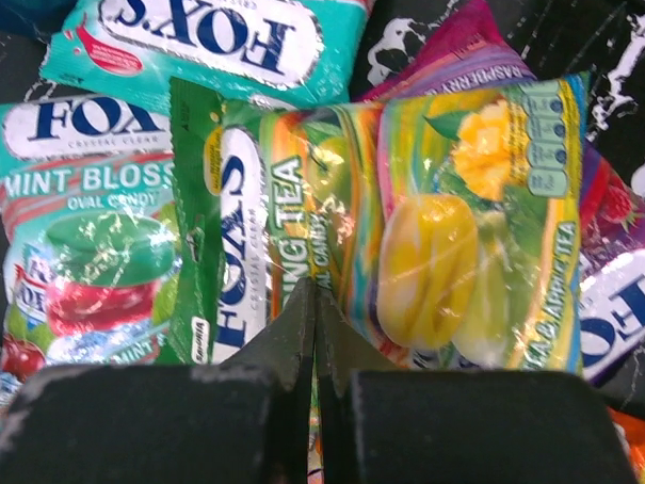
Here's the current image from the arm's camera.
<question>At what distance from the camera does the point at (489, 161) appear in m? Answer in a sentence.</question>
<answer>Seen from the camera, the point at (489, 161) lies at a depth of 0.134 m.</answer>
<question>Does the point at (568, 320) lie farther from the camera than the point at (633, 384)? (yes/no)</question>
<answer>no</answer>
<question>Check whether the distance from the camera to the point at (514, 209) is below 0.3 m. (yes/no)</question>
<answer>yes</answer>
